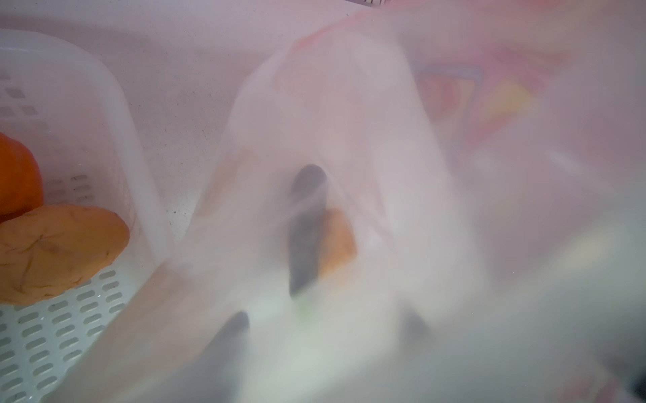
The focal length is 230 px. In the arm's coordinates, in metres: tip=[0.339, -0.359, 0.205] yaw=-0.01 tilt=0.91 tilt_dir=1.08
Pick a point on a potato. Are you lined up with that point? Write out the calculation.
Potato: pixel (60, 251)
Where the gripper would land if lowered straight down: (234, 296)
Gap right in the image ≈ -0.124 m
Gap up in the image ≈ 0.036 m
Image right, in the arm's axes = (cos(yaw), sin(yaw)) = (cos(-0.01), sin(-0.01)) = (1.000, -0.010)
Image up, in the arm's axes = (-sin(yaw), cos(yaw)) = (0.010, 1.000)
Move = gap right × image right + gap up × image up = -0.124 × (1.000, -0.010) + 0.036 × (0.010, 1.000) = (-0.124, 0.037) m
Target = tip + move = (0.339, -0.359) + (-0.124, 0.037) = (0.215, -0.322) m
Distance to move = √((-0.124)² + 0.037²) = 0.129 m
Lined up (within 0.02 m)? 0.129 ≥ 0.02, so no
